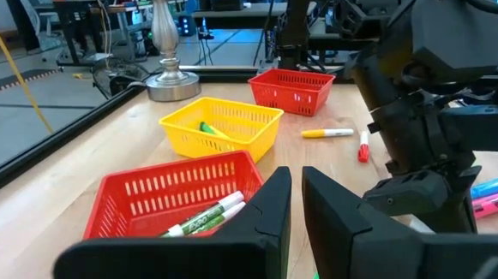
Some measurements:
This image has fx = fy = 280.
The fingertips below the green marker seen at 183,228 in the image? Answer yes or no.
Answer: No.
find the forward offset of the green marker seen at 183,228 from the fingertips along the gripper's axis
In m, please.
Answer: 0.126
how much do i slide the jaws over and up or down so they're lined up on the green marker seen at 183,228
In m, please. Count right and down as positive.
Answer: -0.093, 0.132
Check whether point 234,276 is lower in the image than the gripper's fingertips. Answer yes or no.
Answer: Yes.
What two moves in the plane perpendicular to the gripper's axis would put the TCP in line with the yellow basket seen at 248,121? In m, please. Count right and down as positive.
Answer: -0.041, 0.091
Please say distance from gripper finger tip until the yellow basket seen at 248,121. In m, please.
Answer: 0.350
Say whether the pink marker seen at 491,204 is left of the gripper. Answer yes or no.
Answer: No.
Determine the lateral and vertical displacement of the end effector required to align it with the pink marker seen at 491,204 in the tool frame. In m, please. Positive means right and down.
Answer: 0.233, 0.124
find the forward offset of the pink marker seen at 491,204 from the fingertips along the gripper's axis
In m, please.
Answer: 0.155
